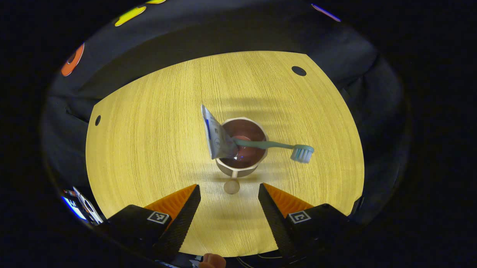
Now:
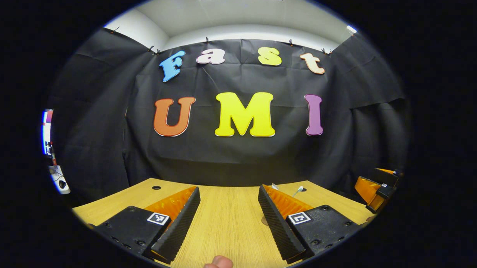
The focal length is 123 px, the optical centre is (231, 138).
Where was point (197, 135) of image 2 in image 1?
hidden
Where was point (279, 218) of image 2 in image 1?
on the gripper
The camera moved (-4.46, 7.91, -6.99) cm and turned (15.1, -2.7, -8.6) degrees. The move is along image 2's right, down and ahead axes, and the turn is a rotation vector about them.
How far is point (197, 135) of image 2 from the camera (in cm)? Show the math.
Same point in image 1: hidden, so can't triangulate
Depth: about 52.0 cm
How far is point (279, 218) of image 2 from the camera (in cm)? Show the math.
Same point in image 1: it moves with the camera, so can't triangulate
Depth: about 6.3 cm
